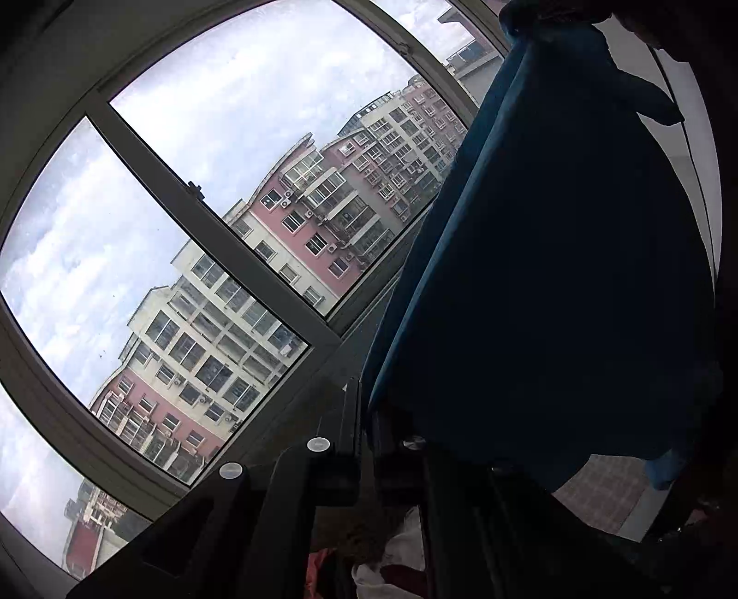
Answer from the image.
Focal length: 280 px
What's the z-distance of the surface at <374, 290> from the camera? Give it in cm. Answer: 65.8 centimetres
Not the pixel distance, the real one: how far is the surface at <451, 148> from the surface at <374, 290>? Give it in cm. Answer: 52.3 centimetres
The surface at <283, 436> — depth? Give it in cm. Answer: 61.1 centimetres
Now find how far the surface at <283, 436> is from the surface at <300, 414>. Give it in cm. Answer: 7.4 centimetres
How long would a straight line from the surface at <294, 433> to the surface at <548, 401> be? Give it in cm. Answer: 61.7 centimetres
